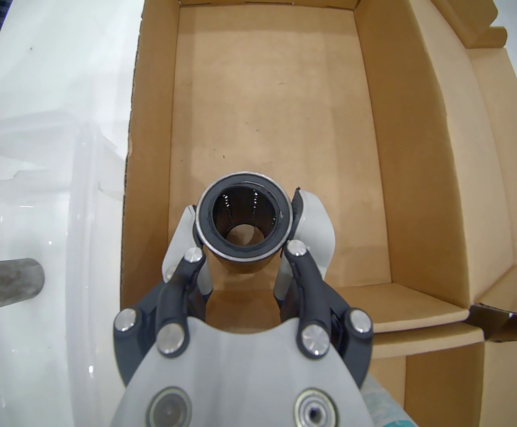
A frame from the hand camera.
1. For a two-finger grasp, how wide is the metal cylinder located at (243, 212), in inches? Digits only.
2.0
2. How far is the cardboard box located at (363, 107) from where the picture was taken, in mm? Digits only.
191
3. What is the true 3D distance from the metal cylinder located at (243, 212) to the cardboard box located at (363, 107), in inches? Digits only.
6.6
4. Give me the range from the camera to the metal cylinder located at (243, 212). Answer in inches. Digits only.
5.6
